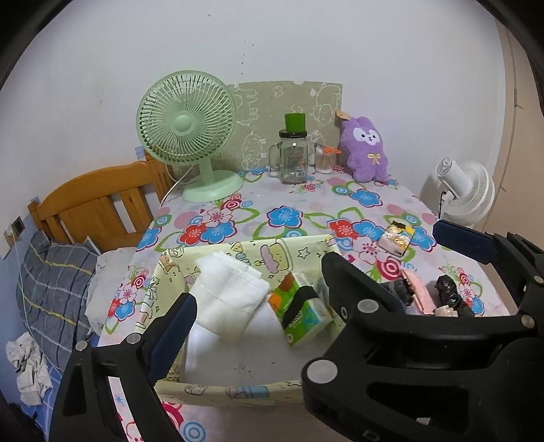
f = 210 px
Taking depth into account, what's the distance between the yellow cartoon-print fabric basket at (238,248) and the wooden headboard at (95,200)? -> Roughly 77.2 cm.
Estimate how far from the lens the green desk fan at (187,129) is. -> I'd say 34.8 cm.
So how far is the folded white cloth at (232,299) from the green-and-orange tissue pack at (302,317)? -> Somewhere around 7.5 cm.
